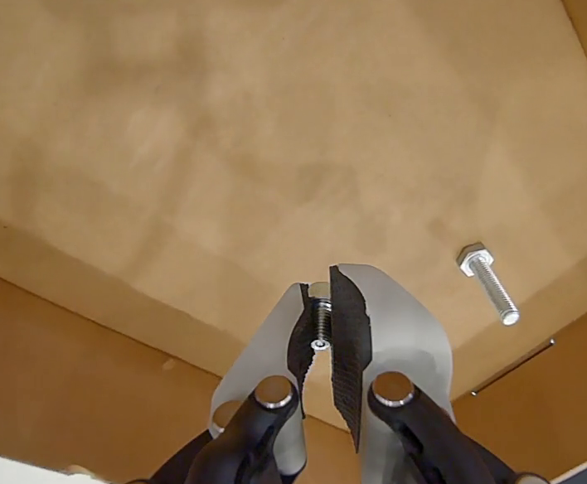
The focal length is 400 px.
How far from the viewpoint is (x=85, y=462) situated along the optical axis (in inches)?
5.26

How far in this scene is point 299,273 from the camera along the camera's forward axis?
0.171 metres

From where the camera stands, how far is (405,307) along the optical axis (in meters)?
0.101

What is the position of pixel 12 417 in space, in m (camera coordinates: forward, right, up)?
(0.131, -0.090, -0.056)

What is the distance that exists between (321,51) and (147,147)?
0.063m

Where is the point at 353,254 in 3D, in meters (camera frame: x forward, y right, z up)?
(0.168, 0.023, -0.006)

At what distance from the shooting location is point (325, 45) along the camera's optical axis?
0.415ft

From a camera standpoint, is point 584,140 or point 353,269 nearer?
point 353,269

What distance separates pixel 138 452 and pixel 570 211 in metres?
0.201

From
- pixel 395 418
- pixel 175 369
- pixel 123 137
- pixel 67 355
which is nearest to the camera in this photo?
pixel 395 418

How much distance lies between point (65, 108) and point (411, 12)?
0.350ft

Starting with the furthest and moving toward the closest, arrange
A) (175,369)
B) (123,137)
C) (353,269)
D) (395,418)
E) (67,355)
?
(175,369)
(67,355)
(123,137)
(353,269)
(395,418)

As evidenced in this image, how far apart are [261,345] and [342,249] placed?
7.2 centimetres

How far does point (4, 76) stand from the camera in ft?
0.416

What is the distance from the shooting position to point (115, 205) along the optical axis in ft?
0.492

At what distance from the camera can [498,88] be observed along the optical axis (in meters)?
0.134

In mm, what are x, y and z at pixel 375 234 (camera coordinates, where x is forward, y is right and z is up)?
(163, 32, 3)

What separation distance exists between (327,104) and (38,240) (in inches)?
4.40

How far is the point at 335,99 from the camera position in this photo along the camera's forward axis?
5.30 inches

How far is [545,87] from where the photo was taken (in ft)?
0.438

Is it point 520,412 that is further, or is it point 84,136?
point 520,412

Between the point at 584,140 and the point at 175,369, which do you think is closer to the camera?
the point at 584,140

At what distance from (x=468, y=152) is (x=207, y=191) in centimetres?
9.6
